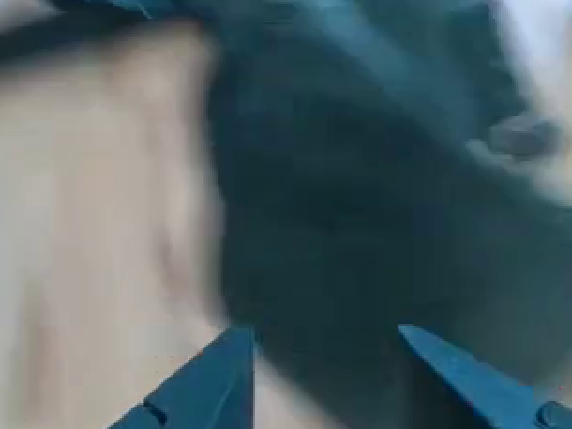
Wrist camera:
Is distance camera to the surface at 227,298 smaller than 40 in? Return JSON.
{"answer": true}
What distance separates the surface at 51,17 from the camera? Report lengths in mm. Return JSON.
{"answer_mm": 605}
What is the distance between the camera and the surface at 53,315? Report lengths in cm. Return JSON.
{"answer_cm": 42.7}
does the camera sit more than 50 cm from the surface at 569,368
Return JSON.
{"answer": false}
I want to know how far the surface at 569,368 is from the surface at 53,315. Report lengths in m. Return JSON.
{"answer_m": 0.341}
